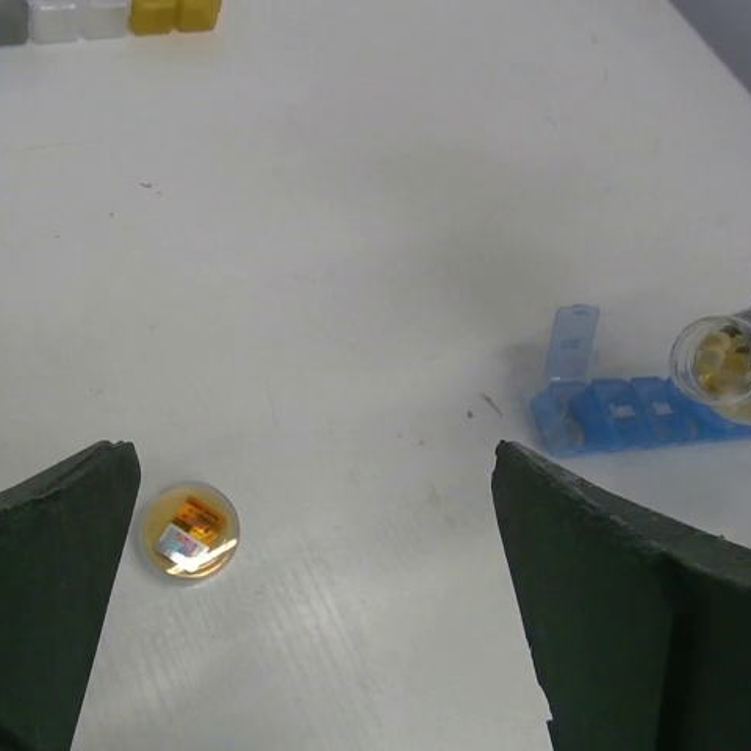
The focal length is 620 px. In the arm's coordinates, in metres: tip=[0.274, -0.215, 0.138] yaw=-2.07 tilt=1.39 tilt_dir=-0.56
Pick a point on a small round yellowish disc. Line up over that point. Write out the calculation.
Small round yellowish disc: pixel (190, 523)
Going straight down, the gripper lands at: (226, 554)
Offset right in the image ≈ -0.015 m
Offset up in the image ≈ 0.010 m
Image right, in the arm's axes = (cos(yaw), sin(yaw)) = (cos(-2.07), sin(-2.07)) = (-0.479, -0.878)
Image up, in the arm's axes = (-sin(yaw), cos(yaw)) = (0.878, -0.479)
Move = offset right × image right + offset up × image up = -0.015 × (-0.479, -0.878) + 0.010 × (0.878, -0.479) = (0.016, 0.008) m
Goal = tip + move = (0.274, -0.215) + (0.016, 0.008) = (0.290, -0.207) m
Length of the move = √(0.016² + 0.008²) = 0.018 m
Lined up before moving (within 0.02 m)? 0.018 < 0.02, so yes
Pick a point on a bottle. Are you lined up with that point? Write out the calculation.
Bottle: pixel (742, 363)
Going straight down, the gripper lands at: (226, 554)
Offset right in the image ≈ 0.185 m
Offset up in the image ≈ 0.070 m
Image right, in the arm's axes = (cos(yaw), sin(yaw)) = (cos(-2.07), sin(-2.07)) = (-0.479, -0.878)
Image up, in the arm's axes = (-sin(yaw), cos(yaw)) = (0.878, -0.479)
Move = offset right × image right + offset up × image up = 0.185 × (-0.479, -0.878) + 0.070 × (0.878, -0.479) = (-0.027, -0.196) m
Goal = tip + move = (0.274, -0.215) + (-0.027, -0.196) = (0.247, -0.411) m
Length of the move = √((-0.027)² + (-0.196)²) = 0.198 m
Lined up (within 0.02 m)? 0.198 ≥ 0.02, so no
